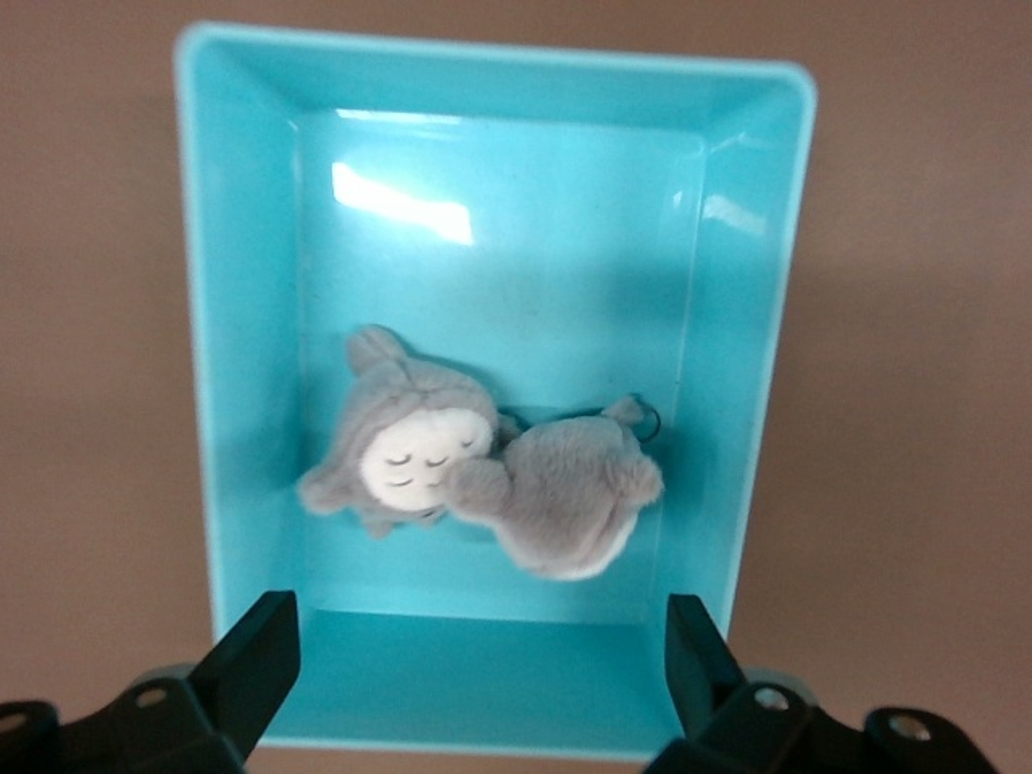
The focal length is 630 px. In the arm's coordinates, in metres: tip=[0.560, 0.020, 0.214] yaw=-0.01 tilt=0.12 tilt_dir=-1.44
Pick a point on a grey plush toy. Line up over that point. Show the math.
Grey plush toy: at (568, 487)
Spot straight below the gripper: (496, 444)
Error right in the picture ≈ 0.034 m
Error up in the picture ≈ -0.012 m
Picture right, in the arm's axes = (cos(yaw), sin(yaw)) = (cos(-0.01), sin(-0.01)) = (1.000, -0.010)
Picture up, in the arm's axes = (-sin(yaw), cos(yaw)) = (0.010, 1.000)
Move = error right × picture right + error up × picture up = 0.034 × (1.000, -0.010) + (-0.012) × (0.010, 1.000) = (0.034, -0.012) m
Target = tip + move = (0.560, 0.020) + (0.034, -0.012) = (0.594, 0.008) m
Distance to move = √(0.034² + (-0.012)²) = 0.036 m
Lined up to begin with (within 0.02 m)? 0.036 ≥ 0.02, so no
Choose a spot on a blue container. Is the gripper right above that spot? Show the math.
Blue container: at (565, 221)
Spot straight below the gripper: (496, 444)
Error right in the picture ≈ 0.039 m
Error up in the picture ≈ 0.115 m
Picture right, in the arm's axes = (cos(yaw), sin(yaw)) = (cos(-0.01), sin(-0.01)) = (1.000, -0.010)
Picture up, in the arm's axes = (-sin(yaw), cos(yaw)) = (0.010, 1.000)
Move = error right × picture right + error up × picture up = 0.039 × (1.000, -0.010) + 0.115 × (0.010, 1.000) = (0.040, 0.115) m
Target = tip + move = (0.560, 0.020) + (0.040, 0.115) = (0.600, 0.135) m
Distance to move = √(0.040² + 0.115²) = 0.122 m
Lined up (within 0.02 m)? 0.122 ≥ 0.02, so no
